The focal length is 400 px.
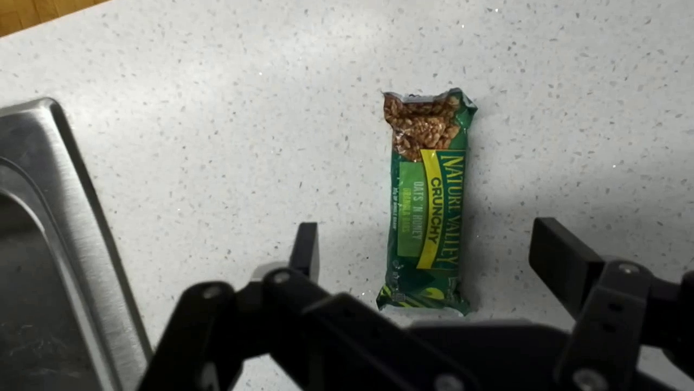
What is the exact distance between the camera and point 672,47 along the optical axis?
0.699ft

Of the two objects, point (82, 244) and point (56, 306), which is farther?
point (56, 306)

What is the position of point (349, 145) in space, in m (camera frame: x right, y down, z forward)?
(0.000, -0.027, 0.236)

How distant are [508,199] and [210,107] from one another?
187mm

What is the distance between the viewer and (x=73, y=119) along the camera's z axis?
0.250 m

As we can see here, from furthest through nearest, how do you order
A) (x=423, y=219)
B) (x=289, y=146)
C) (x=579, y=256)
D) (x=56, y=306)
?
(x=56, y=306) → (x=289, y=146) → (x=423, y=219) → (x=579, y=256)

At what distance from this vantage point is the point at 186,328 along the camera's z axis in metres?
0.092

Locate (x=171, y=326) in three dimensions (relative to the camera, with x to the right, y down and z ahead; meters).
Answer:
(-0.042, 0.032, 0.093)

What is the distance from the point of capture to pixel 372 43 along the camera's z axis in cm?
22.7

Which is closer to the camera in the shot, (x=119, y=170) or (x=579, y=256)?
(x=579, y=256)

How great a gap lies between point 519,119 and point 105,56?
0.250 metres

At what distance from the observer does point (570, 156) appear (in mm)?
226

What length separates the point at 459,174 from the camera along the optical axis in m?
0.211

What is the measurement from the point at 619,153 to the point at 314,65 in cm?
18.1

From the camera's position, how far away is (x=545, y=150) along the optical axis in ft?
0.744

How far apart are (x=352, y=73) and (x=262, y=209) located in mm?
99

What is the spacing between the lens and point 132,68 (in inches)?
9.53

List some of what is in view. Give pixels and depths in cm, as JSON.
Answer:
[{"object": "packet", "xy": [428, 208], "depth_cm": 21.4}]
